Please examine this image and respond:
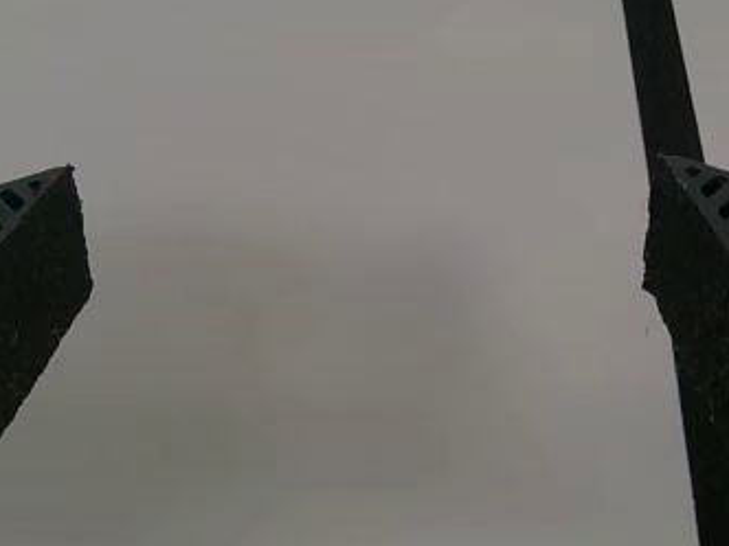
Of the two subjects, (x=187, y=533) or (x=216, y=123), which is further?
(x=216, y=123)

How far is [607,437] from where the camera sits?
28.7cm

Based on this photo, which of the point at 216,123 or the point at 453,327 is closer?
the point at 453,327

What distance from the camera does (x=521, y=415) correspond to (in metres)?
0.29

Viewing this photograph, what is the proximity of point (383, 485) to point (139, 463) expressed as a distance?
80 mm

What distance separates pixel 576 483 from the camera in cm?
27.9

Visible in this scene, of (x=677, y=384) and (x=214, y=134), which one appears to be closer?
(x=677, y=384)

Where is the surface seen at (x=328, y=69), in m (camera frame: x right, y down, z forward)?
(-0.016, -0.094, 0.393)

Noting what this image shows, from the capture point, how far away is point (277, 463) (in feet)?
0.95

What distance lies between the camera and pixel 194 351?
313 mm

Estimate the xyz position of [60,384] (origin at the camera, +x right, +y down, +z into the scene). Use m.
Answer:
(-0.105, 0.038, 0.310)

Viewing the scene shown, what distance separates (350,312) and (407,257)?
0.03m

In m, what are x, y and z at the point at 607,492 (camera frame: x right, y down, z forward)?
(0.077, 0.070, 0.277)

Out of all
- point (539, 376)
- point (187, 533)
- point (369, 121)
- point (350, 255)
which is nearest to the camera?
point (187, 533)

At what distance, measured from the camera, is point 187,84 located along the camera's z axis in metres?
0.39

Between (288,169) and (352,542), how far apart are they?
0.15m

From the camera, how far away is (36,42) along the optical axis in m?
0.41

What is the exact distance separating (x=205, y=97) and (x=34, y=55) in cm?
9.0

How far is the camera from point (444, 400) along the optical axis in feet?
0.98

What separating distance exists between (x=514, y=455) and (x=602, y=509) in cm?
3.2

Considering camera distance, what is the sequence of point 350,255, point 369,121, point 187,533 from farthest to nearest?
point 369,121 > point 350,255 > point 187,533

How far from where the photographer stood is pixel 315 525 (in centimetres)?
27.7

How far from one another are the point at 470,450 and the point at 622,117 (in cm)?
16.8
